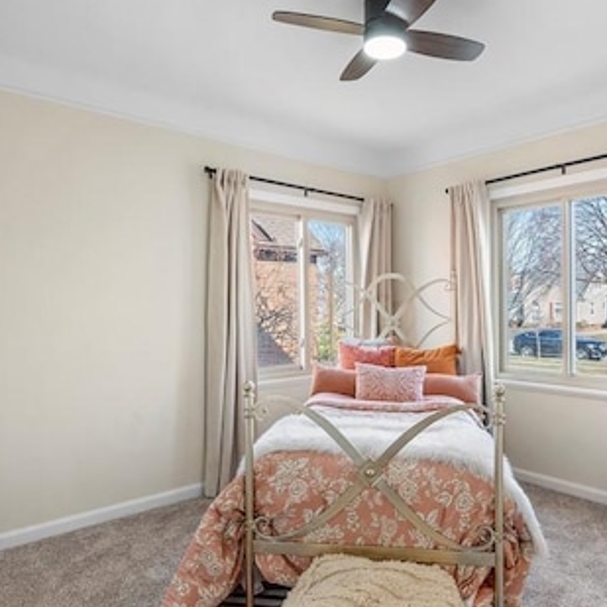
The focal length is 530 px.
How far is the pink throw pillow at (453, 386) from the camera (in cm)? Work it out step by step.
Edge pixels: (424, 388), (481, 389)
Real size ≈ 36.7 cm
Size in pixels = √((481 − 424)² + (389 − 388)²) = 57 px
Depth = focal length × real size / size in pixels = 530 × 36.7 / 57 = 341.2 cm
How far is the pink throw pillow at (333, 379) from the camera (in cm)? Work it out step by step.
Edge pixels: (311, 381), (355, 381)
Real size ≈ 28.8 cm
Size in pixels = 355 − 311 = 44 px
Depth = focal length × real size / size in pixels = 530 × 28.8 / 44 = 346.9 cm
